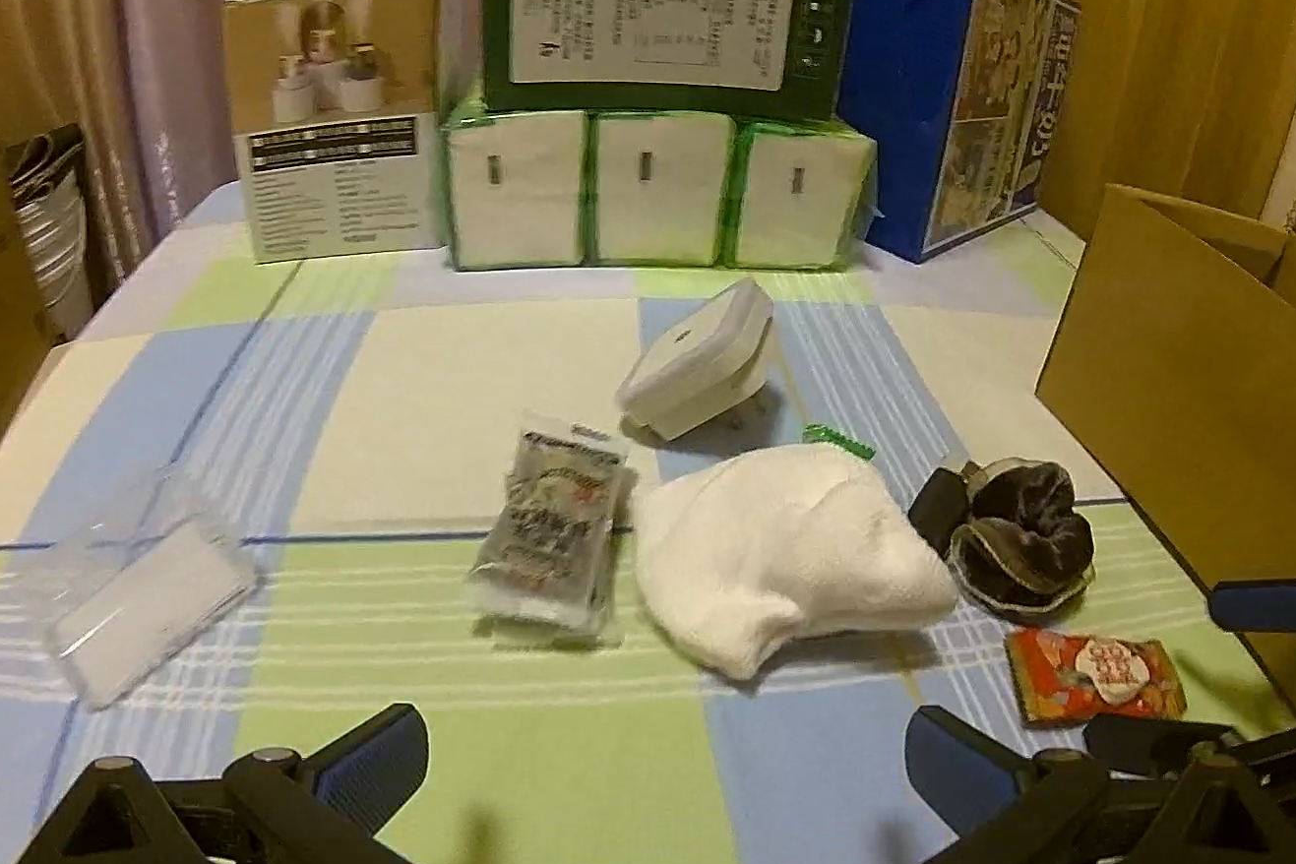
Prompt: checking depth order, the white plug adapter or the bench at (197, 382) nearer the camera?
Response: white plug adapter

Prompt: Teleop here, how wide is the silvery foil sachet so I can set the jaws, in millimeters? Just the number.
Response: 39

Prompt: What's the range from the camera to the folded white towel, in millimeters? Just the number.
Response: 218

